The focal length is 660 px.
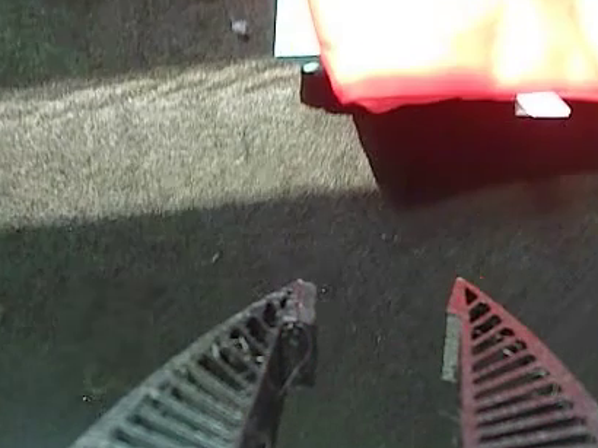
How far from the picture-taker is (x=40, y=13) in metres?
0.303

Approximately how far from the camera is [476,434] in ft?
0.303

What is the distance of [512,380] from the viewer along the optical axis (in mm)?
103

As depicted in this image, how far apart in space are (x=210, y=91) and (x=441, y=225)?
0.122 meters

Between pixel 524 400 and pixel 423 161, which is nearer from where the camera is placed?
pixel 524 400

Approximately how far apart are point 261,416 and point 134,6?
245mm

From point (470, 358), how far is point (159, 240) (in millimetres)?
215

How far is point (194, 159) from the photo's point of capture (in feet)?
0.996

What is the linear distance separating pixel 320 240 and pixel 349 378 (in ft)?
0.210

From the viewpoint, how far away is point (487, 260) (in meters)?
0.303

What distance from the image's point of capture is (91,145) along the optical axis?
303mm

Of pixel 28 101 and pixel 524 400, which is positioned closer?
pixel 524 400

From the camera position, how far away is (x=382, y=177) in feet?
0.995

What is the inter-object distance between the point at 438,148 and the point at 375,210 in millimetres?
41

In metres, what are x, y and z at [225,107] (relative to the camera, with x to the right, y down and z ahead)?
(-0.034, -0.053, 0.304)

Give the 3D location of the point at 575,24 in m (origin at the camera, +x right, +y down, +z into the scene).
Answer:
(0.106, -0.076, 0.247)

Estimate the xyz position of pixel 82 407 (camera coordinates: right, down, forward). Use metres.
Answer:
(-0.096, 0.081, 0.304)

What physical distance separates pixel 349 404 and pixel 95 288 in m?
0.125

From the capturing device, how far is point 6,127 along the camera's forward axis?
0.994 ft

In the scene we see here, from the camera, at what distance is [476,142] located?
0.304 metres
